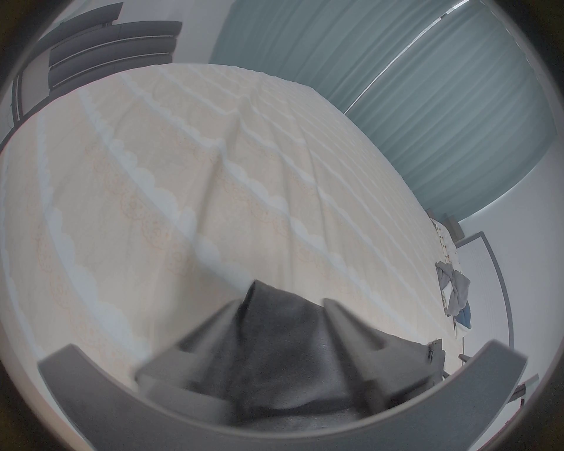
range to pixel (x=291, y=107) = 33.6 centimeters
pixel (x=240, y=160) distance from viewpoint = 15.2 centimeters
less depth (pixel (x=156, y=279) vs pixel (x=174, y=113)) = pixel (x=156, y=279)
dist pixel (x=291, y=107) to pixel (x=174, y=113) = 30.6 centimeters
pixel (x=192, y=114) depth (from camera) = 15.2 centimeters
